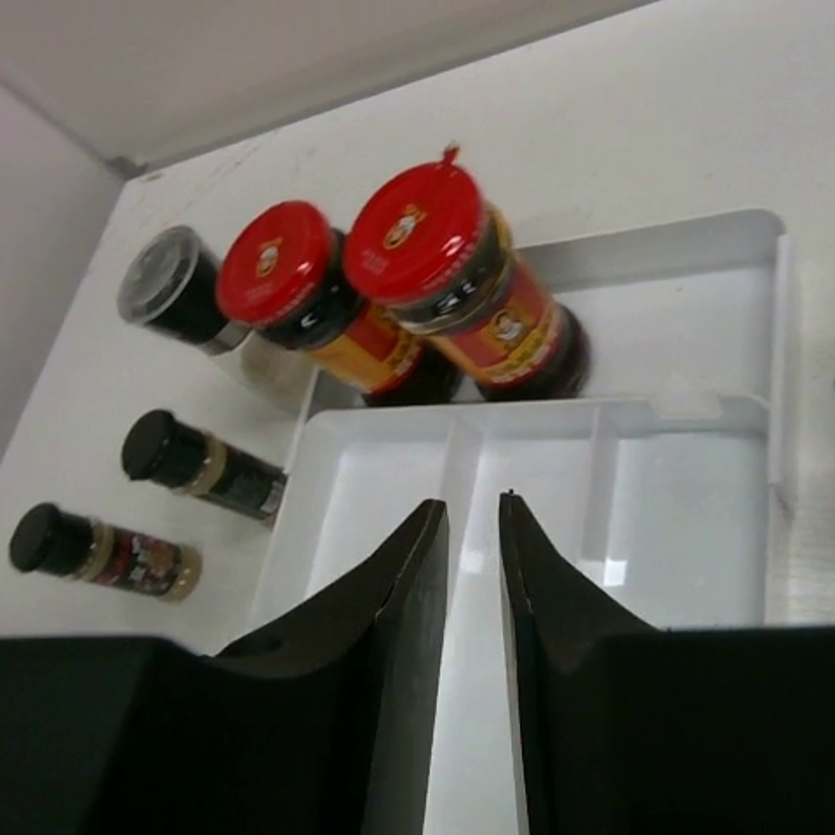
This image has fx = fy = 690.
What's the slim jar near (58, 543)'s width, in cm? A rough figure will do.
That'd be about 3 centimetres.
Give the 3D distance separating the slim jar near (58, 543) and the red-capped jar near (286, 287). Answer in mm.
Around 213 millimetres.
